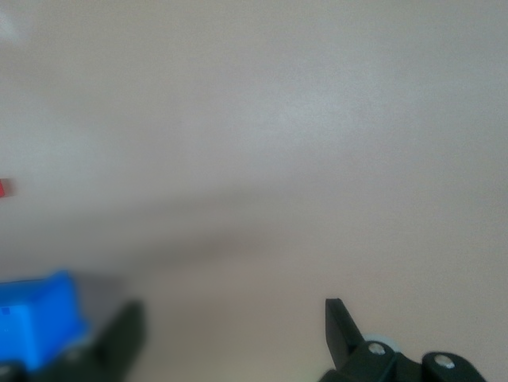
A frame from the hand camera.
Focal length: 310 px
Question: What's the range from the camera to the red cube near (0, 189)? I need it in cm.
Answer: Close to 62.4 centimetres.

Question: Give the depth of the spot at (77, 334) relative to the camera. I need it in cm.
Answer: It's about 62.6 centimetres away.

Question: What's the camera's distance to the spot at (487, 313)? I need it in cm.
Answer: That's 64.7 centimetres.

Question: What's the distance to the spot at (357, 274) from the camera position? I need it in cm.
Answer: Estimated at 64.1 centimetres.

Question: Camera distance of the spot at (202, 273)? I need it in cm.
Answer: Somewhere near 64.7 centimetres.

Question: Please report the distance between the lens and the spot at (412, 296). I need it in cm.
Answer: Somewhere near 64.5 centimetres.

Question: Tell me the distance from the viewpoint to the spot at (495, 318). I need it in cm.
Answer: Maybe 64.9 centimetres.

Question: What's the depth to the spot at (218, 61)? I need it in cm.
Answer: Its depth is about 58.7 centimetres.

